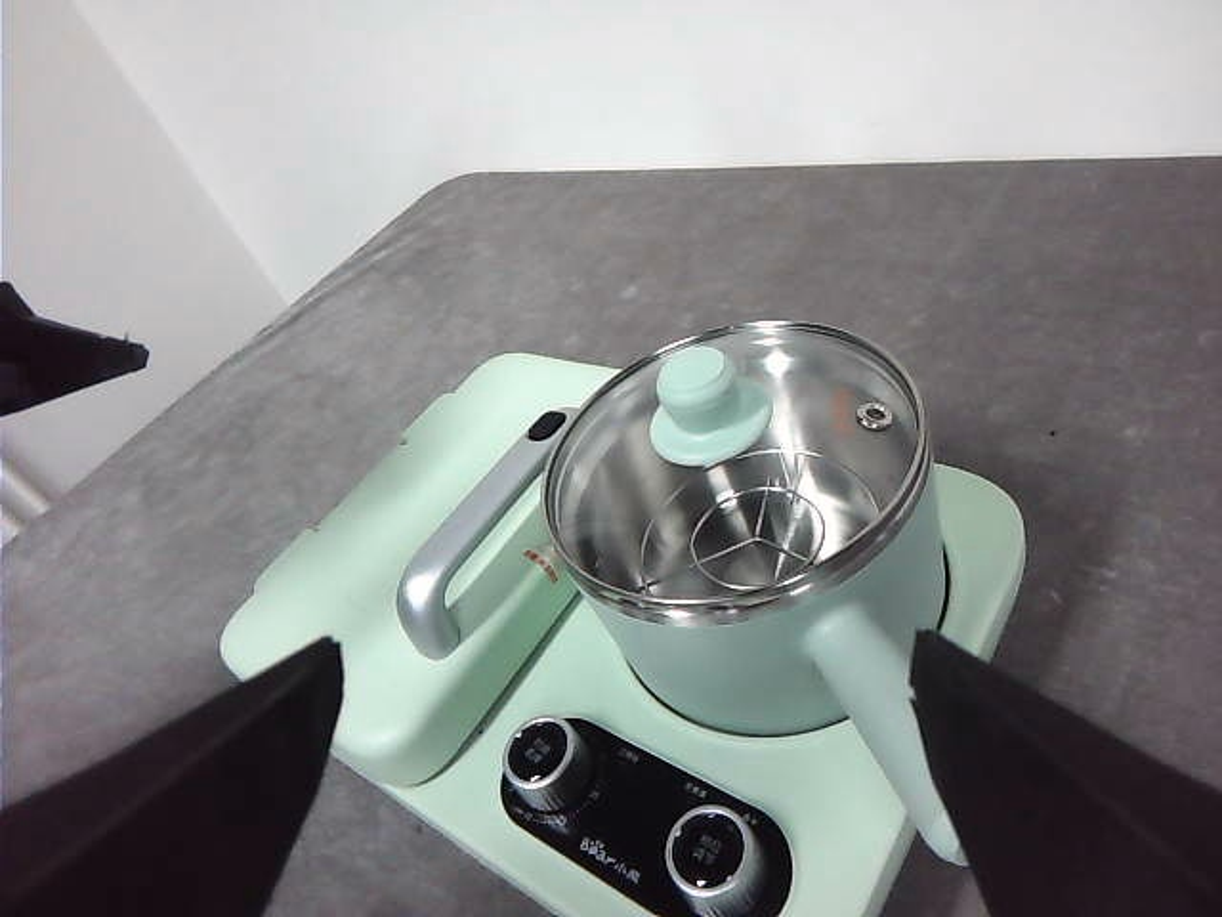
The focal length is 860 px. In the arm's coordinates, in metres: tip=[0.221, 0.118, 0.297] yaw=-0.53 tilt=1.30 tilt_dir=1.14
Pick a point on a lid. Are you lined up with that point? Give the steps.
Lid: at (736, 461)
Going straight down, the gripper lands: below the picture
Offset right in the picture: about 0.000 m
Offset up in the picture: about 0.195 m
Picture right, in the arm's axes = (cos(yaw), sin(yaw)) = (cos(-0.53), sin(-0.53)) = (0.863, -0.506)
Picture up, in the arm's axes = (-sin(yaw), cos(yaw)) = (0.506, 0.863)
Move = offset right * picture right + offset up * picture up = 0.000 * (0.863, -0.506) + 0.195 * (0.506, 0.863) = (0.099, 0.168) m
Target = tip + move = (0.221, 0.118) + (0.099, 0.168) = (0.320, 0.286) m
Distance to move = sqrt(0.099^2 + 0.168^2) = 0.195 m
Lined up (within 0.02 m)? 0.195 >= 0.02, so no
